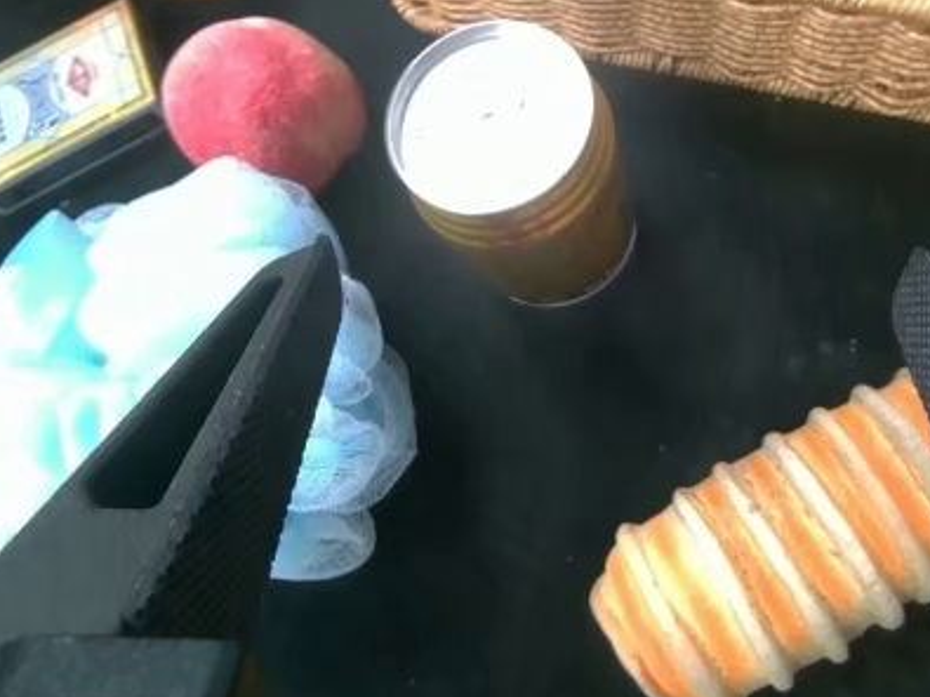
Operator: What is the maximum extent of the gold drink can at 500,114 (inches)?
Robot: 3.9 in end to end.
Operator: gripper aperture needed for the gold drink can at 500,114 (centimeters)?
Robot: I'd estimate 6.1 cm.
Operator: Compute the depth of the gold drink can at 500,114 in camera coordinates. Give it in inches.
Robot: The gold drink can at 500,114 sits about 8.5 in away.
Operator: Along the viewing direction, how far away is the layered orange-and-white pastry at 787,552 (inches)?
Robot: Roughly 8.6 in from the viewpoint.
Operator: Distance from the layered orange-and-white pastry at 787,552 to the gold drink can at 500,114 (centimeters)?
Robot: Straight line: 14.9 cm.
